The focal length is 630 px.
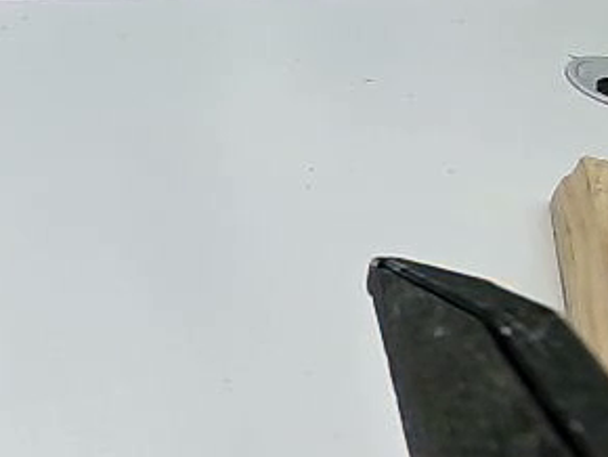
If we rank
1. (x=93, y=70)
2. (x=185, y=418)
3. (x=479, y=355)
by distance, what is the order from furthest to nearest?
(x=93, y=70)
(x=185, y=418)
(x=479, y=355)

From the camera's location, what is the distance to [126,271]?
0.224m

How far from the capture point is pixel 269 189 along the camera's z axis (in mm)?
273

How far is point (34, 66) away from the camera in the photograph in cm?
31.3

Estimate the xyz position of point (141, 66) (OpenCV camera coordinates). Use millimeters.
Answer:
(-86, -87, 329)

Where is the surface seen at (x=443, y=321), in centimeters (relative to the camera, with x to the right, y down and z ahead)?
(1.6, 1.1, 8.1)

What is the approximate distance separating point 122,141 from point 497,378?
24.1 cm

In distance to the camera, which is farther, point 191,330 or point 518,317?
point 191,330

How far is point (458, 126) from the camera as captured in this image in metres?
0.334

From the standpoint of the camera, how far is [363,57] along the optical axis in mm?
372

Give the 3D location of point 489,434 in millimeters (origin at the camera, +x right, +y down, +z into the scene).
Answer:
(19, 22, 71)

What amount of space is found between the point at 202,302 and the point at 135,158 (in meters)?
0.088

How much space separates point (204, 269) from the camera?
23.2 cm

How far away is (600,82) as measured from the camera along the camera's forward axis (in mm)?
389

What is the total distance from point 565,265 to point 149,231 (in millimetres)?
156

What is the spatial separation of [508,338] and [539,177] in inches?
10.15

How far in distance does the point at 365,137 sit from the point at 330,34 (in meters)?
0.102

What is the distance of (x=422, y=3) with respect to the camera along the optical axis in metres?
0.437

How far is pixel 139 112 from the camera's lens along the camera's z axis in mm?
300

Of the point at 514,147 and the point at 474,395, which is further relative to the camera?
the point at 514,147

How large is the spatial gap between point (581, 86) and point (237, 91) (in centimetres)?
19.0

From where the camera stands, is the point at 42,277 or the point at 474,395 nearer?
the point at 474,395

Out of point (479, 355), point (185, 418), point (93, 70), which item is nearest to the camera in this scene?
point (479, 355)
